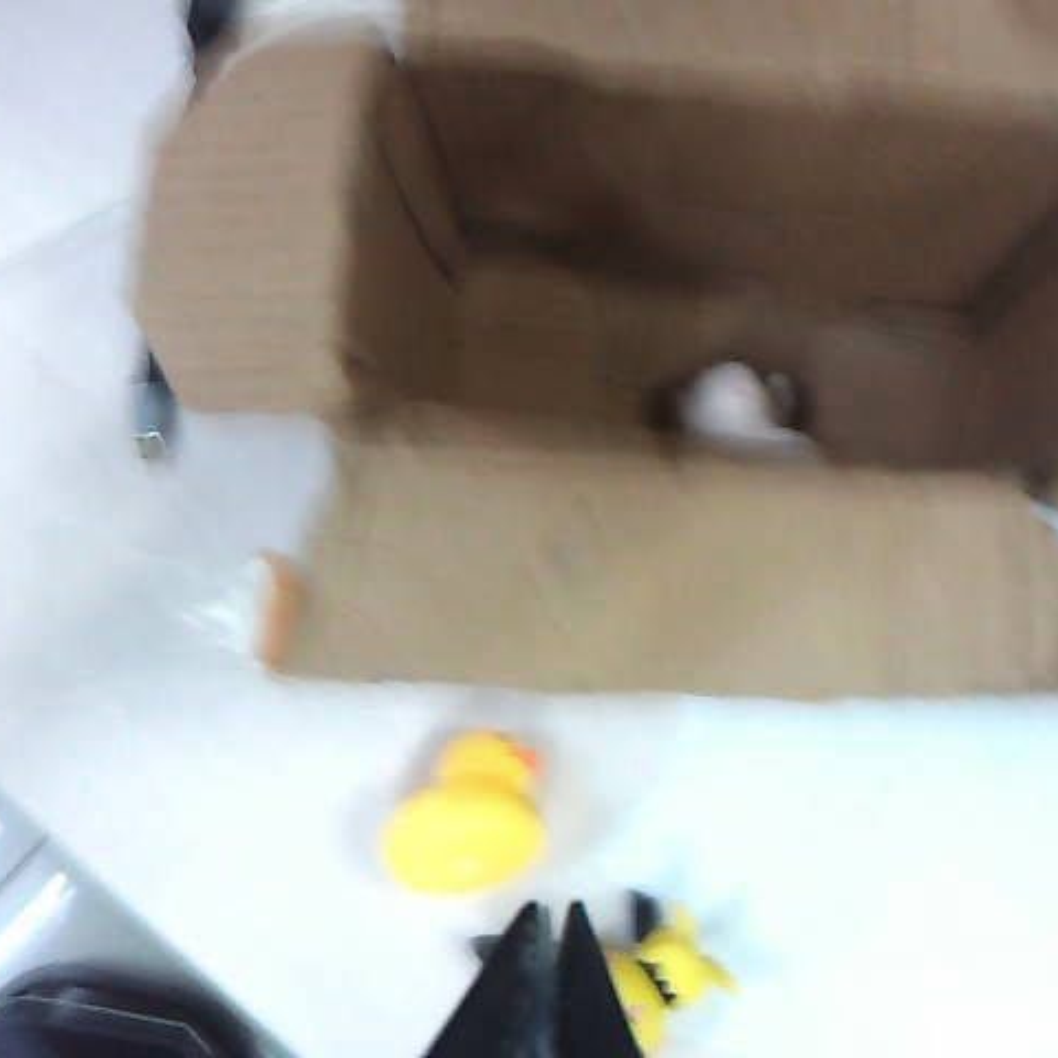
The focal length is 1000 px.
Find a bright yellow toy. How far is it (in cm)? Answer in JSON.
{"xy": [468, 832], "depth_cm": 29.5}
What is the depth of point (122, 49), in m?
0.414
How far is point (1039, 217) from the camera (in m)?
0.295
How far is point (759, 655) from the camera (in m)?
0.240
